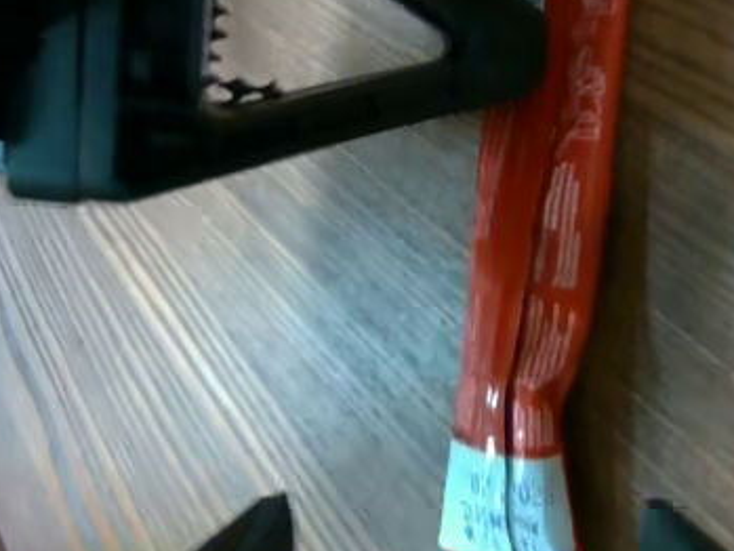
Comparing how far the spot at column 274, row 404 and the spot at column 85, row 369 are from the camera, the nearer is the spot at column 274, row 404.
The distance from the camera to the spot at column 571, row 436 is thirteen centimetres.
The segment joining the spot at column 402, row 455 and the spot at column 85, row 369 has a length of eighteen centimetres.
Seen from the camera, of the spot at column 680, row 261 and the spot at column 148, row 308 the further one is the spot at column 148, row 308.
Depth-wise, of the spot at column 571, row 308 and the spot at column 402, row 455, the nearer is the spot at column 571, row 308.
